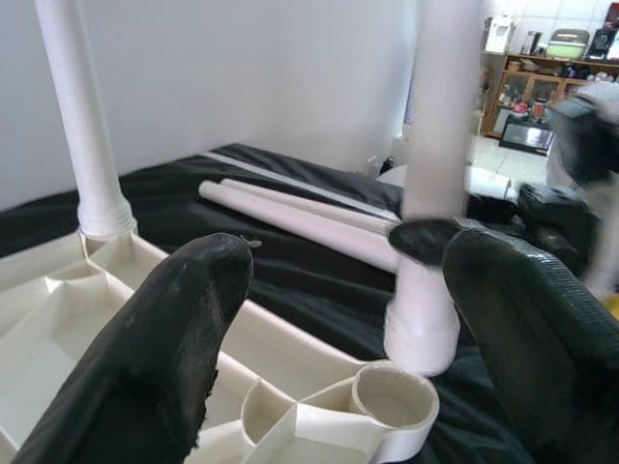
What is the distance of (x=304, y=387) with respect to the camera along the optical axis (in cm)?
24.4

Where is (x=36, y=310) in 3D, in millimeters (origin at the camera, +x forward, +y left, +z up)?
(296, 209, -60)

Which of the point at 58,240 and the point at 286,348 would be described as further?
the point at 58,240

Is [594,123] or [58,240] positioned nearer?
[594,123]

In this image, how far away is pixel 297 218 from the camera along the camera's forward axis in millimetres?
465

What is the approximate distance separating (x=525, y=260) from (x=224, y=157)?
2.425 ft

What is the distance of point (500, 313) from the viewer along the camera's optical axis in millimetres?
75

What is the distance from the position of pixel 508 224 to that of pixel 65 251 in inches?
14.46

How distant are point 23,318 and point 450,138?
12.57 inches

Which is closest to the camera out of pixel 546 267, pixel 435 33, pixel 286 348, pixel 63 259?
pixel 546 267

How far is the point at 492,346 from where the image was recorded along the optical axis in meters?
0.079

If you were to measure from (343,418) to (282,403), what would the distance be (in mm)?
36

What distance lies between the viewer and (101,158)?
0.349 metres

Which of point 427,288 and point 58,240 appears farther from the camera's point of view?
point 58,240

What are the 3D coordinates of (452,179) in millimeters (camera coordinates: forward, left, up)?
(216, -77, 29)

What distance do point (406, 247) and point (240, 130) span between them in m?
0.632

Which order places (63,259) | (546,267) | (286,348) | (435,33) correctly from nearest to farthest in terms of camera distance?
(546,267) < (435,33) < (286,348) < (63,259)

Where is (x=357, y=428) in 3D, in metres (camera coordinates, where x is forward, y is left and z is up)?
(0.220, -0.026, -0.111)

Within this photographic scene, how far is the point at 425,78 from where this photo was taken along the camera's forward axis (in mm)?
208

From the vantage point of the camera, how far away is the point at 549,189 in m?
0.219

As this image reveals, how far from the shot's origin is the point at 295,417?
0.224 m

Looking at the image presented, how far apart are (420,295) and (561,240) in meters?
0.082

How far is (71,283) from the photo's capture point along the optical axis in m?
0.319
